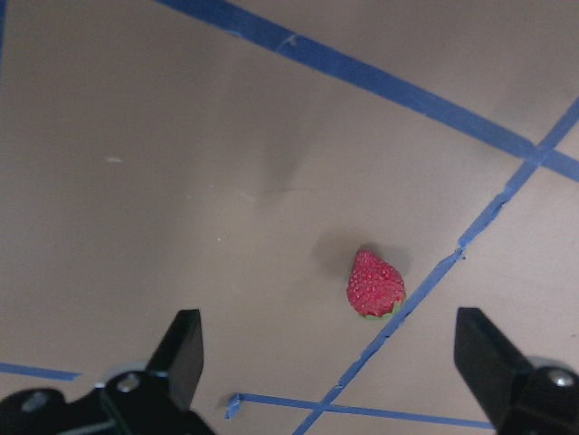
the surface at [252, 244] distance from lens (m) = 0.221
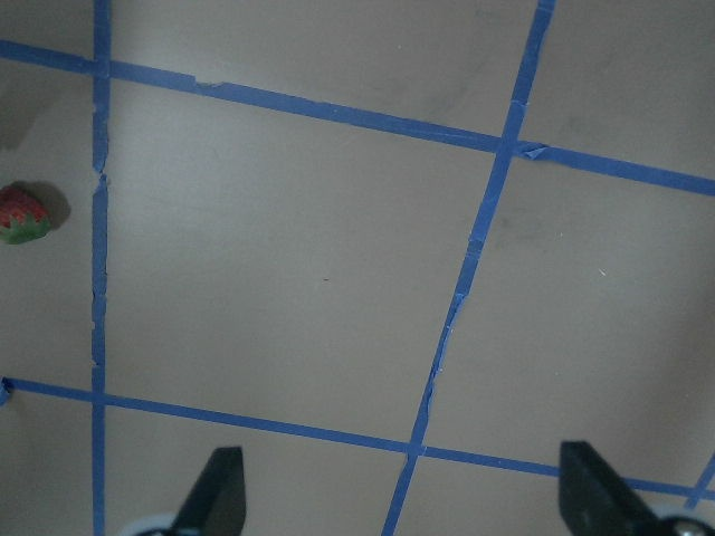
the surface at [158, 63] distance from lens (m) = 0.298
